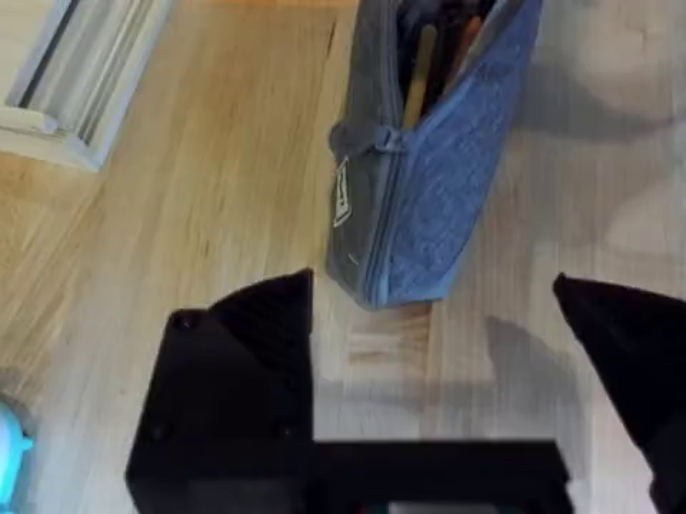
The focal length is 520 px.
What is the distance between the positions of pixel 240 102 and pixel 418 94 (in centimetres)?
13.1

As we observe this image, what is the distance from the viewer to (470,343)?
0.310 m

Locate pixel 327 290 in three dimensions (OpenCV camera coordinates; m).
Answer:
(-0.010, 0.021, 0.324)

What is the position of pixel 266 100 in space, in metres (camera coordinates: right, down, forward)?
(-0.054, -0.111, 0.368)

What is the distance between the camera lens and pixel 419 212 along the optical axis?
0.862 feet

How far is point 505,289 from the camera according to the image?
0.319 m

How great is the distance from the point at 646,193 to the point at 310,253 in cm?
21.2

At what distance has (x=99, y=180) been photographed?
0.356m

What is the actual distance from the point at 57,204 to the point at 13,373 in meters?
0.115

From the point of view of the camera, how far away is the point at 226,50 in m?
0.383

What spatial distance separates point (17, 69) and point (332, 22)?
8.42 inches

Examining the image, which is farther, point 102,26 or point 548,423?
point 102,26

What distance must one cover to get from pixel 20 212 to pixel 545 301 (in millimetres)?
351

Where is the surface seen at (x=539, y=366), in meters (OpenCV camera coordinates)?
(0.113, 0.063, 0.305)

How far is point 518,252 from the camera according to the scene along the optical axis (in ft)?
1.070

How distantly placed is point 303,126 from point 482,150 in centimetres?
12.8

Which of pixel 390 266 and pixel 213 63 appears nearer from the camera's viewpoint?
pixel 390 266

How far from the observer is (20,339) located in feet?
1.067

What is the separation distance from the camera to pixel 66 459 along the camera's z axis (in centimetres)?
30.1

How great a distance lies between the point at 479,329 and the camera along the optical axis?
313 millimetres

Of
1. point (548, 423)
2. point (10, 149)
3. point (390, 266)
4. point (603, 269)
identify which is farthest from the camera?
point (10, 149)

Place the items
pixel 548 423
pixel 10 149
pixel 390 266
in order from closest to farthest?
pixel 390 266 → pixel 548 423 → pixel 10 149

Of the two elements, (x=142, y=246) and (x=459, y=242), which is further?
(x=142, y=246)
